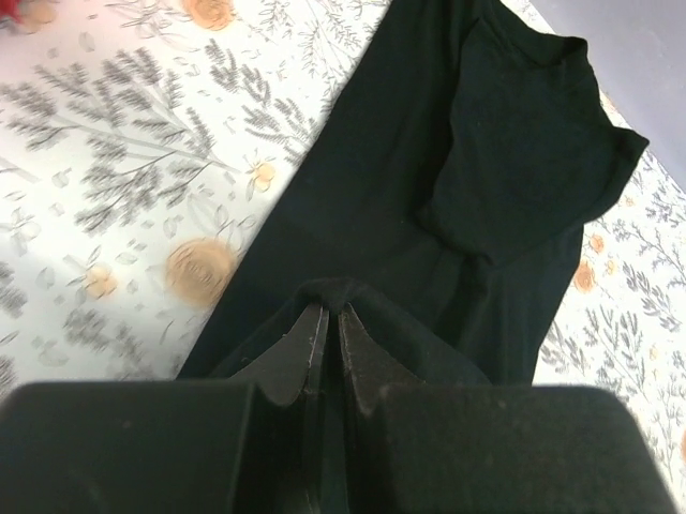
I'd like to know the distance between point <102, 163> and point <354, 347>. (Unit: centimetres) Approximately 18.7 centimetres.
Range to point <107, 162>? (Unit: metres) Approximately 0.219 metres.
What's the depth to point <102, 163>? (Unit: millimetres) Approximately 218 millimetres.
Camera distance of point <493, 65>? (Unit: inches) Approximately 13.0 inches.
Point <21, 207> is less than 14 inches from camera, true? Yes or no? Yes.
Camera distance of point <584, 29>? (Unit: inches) Approximately 15.5 inches.
